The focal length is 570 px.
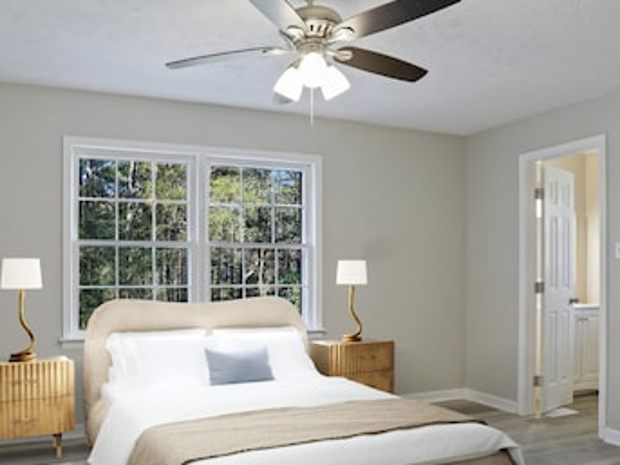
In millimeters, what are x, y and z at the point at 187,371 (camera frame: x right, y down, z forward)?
(-838, 946, 3744)

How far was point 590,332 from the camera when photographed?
6.43 m

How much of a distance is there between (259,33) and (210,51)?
41cm

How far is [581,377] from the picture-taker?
6294mm

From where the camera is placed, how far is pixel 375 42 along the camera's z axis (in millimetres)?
3641

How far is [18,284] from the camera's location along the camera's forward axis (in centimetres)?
358

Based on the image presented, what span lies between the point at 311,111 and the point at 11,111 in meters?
2.35

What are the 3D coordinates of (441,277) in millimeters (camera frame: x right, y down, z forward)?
(1302, 474, 5883)

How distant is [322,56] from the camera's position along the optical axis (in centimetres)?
279

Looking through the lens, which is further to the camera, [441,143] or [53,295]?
[441,143]

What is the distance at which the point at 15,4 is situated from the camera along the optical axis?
2.99 meters

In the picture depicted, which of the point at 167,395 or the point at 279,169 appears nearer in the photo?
the point at 167,395

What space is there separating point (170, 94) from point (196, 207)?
915mm

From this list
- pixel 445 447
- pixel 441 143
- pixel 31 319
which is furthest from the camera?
pixel 441 143

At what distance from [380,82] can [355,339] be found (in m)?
2.06

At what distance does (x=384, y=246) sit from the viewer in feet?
18.3

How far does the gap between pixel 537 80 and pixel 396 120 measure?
137cm

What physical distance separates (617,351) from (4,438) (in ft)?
14.6

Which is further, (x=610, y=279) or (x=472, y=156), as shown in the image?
(x=472, y=156)

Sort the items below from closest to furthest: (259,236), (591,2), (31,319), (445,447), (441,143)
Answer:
(445,447) < (591,2) < (31,319) < (259,236) < (441,143)

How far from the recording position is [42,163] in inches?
167

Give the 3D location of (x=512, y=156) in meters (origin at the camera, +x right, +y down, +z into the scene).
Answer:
(1.83, -0.67, 5.55)

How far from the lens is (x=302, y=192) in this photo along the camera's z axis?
5.35m
